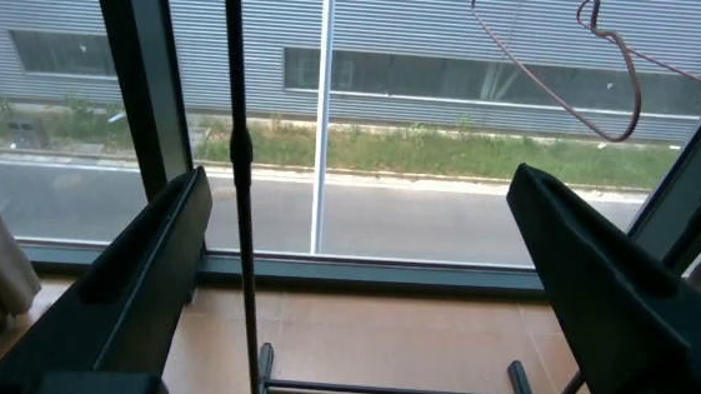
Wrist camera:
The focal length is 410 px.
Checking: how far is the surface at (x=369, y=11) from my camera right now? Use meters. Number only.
1.1
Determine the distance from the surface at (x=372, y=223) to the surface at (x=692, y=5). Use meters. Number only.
1.1
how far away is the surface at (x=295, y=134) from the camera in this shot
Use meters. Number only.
1.3
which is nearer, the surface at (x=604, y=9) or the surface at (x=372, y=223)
surface at (x=604, y=9)
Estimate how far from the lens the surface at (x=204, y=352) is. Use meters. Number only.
1.2
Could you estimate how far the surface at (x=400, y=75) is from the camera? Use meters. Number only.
1.2
